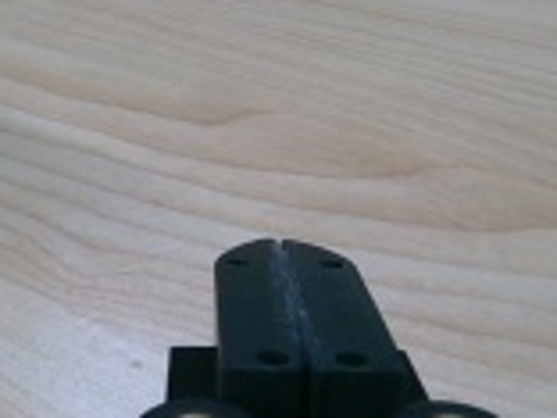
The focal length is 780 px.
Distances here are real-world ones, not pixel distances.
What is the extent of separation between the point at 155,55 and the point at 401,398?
0.614 ft

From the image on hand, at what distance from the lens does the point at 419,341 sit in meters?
0.166

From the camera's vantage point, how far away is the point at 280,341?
85mm

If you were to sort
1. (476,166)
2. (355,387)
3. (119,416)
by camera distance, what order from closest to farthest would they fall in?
(355,387) < (119,416) < (476,166)

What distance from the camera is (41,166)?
0.207m

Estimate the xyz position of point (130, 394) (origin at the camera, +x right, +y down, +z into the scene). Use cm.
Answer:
(-3.0, 3.8, 15.4)

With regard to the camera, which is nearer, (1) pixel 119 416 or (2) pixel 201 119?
(1) pixel 119 416

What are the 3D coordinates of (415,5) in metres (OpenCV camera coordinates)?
(0.045, -0.067, 0.271)

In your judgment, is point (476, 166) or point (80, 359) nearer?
point (80, 359)

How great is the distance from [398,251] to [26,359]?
0.088m

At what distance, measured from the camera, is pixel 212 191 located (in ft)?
0.656

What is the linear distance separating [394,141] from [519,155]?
3.3 cm

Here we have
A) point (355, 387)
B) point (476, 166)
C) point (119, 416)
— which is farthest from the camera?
point (476, 166)

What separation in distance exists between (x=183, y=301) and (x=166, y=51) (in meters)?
0.104

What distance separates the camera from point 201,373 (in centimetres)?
9.2

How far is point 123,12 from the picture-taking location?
0.266 meters

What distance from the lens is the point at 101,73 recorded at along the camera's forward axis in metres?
0.239

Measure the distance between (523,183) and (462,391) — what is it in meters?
0.068

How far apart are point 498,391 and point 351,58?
0.123 meters

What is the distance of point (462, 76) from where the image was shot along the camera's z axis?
9.45 inches

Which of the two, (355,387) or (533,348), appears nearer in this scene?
(355,387)

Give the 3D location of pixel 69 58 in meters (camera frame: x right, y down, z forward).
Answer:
(-0.066, -0.047, 0.245)

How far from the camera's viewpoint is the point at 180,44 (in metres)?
0.251
